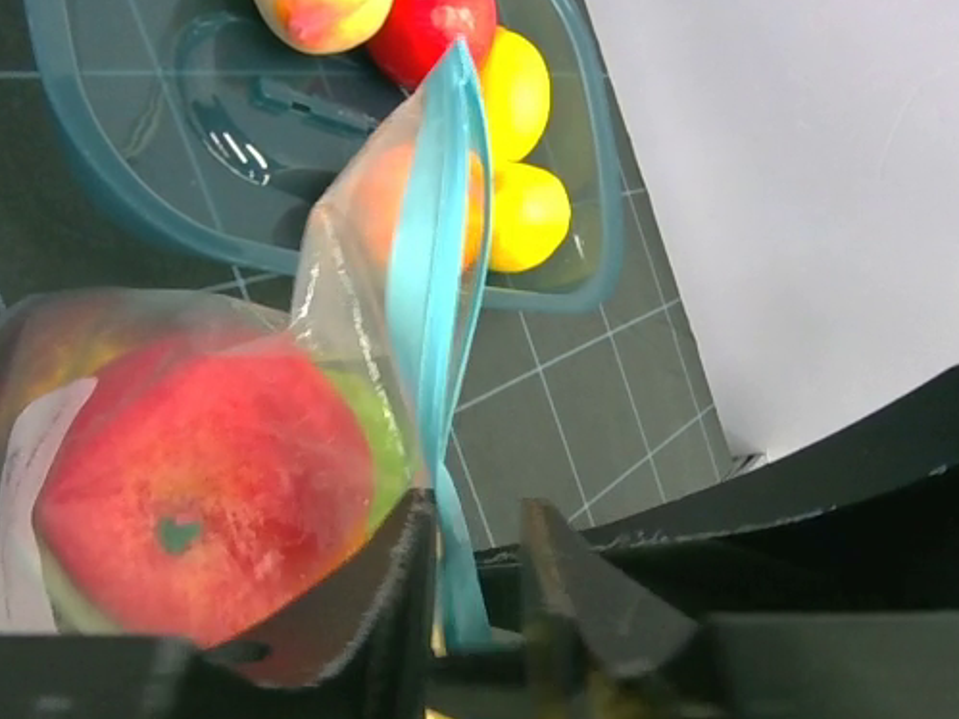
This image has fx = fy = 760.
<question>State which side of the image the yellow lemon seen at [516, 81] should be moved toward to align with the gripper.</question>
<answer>left</answer>
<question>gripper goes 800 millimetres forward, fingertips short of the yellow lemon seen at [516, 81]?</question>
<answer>Nope</answer>
